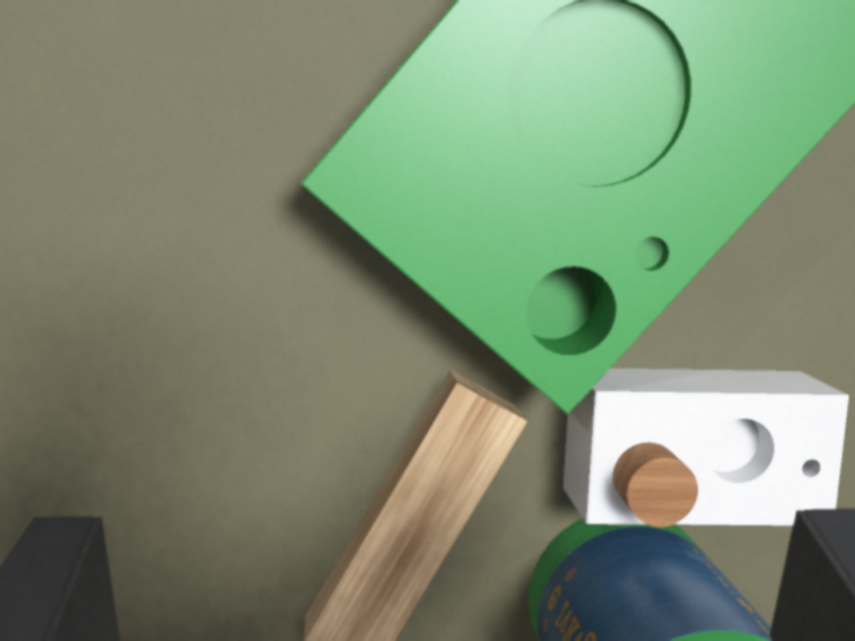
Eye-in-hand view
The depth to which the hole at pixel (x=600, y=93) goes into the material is 0.5 centimeters.
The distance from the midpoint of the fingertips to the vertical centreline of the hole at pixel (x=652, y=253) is 7.3 centimeters.
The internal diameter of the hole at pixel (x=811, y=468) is 0.6 centimeters.
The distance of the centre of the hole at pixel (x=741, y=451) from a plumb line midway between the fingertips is 10.4 centimeters.
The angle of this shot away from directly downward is 12°.
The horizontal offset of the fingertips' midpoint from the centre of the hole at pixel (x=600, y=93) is 8.5 centimeters.
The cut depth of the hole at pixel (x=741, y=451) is 1.1 centimeters.
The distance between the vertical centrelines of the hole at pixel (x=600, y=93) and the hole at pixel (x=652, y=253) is 4.4 centimeters.
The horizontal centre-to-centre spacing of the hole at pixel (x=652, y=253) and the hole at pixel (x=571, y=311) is 2.6 centimeters.
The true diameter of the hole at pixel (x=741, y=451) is 1.9 centimeters.
